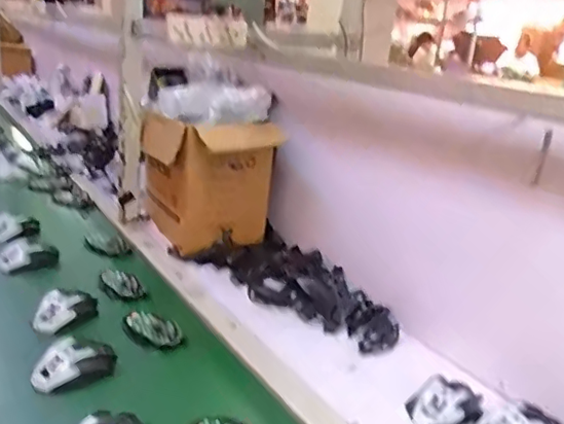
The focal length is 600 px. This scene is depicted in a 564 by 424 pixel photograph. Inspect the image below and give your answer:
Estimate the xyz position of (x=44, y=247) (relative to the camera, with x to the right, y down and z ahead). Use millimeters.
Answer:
(-433, 64, 1076)

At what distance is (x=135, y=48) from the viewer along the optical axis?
1217mm

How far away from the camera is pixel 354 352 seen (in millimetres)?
912

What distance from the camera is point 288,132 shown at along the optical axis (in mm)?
1205

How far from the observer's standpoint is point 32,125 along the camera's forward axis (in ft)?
7.331

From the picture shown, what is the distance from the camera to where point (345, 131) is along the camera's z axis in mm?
1152

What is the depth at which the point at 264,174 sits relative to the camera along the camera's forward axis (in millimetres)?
1199

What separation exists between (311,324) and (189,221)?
383mm

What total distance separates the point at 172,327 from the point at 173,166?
0.425 m

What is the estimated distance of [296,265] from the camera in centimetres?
116.4

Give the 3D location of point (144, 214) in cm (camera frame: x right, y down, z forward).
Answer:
(-31.0, 0.6, 134.4)

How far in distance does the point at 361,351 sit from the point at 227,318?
0.687ft

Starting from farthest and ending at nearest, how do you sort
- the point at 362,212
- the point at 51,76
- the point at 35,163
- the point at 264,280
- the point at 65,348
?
the point at 51,76 > the point at 35,163 > the point at 362,212 > the point at 264,280 > the point at 65,348

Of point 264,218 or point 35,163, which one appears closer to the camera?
point 264,218

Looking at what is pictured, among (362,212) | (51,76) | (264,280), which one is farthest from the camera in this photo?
(51,76)

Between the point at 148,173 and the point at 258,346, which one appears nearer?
the point at 258,346

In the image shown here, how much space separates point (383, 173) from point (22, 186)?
2.993ft

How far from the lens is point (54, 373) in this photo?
0.735 m

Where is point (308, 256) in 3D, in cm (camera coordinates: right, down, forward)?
(5.1, 8.7, 116.3)

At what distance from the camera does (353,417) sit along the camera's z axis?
0.751 metres

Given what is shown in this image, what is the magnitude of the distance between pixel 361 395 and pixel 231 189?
0.518 metres

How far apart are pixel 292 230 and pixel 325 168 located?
14.9cm

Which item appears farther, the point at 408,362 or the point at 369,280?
the point at 369,280
